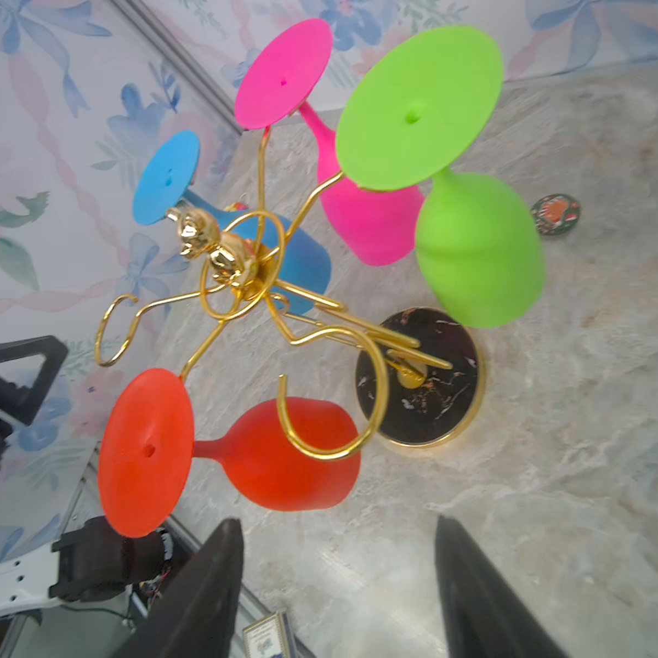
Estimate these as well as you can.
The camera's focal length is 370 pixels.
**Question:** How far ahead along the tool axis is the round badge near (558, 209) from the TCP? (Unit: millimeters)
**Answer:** 377 millimeters in the pointing direction.

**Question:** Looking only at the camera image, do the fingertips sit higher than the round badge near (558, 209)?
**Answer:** No.

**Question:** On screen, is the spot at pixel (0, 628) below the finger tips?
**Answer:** Yes.

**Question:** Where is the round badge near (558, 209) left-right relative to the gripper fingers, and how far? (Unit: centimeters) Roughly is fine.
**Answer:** Looks like 24 centimeters right.

